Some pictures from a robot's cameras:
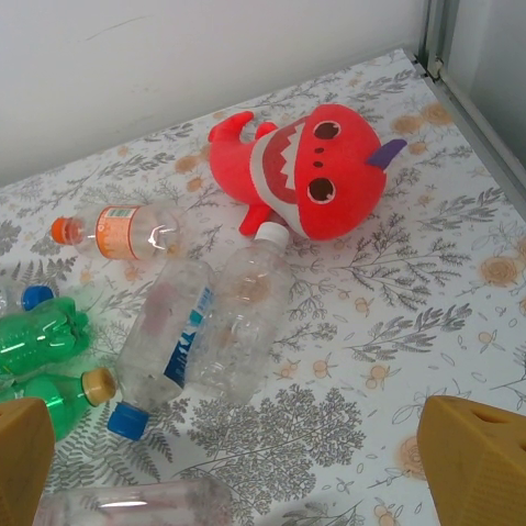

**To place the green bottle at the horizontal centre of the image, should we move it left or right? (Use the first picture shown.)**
right

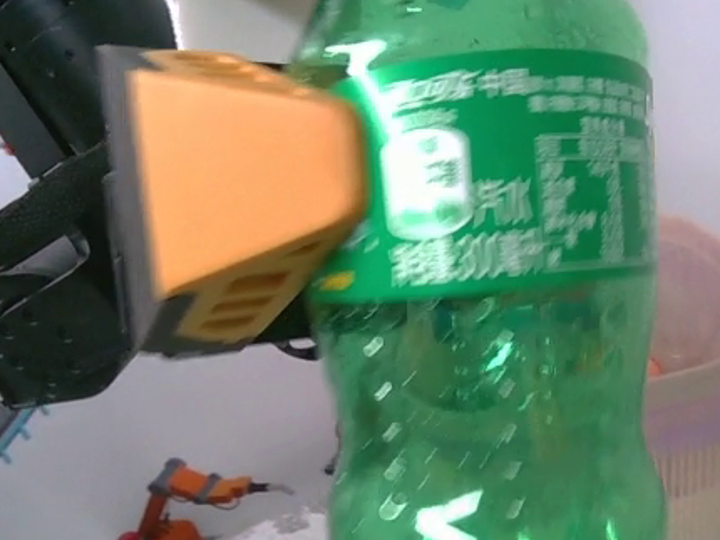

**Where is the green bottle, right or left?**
right

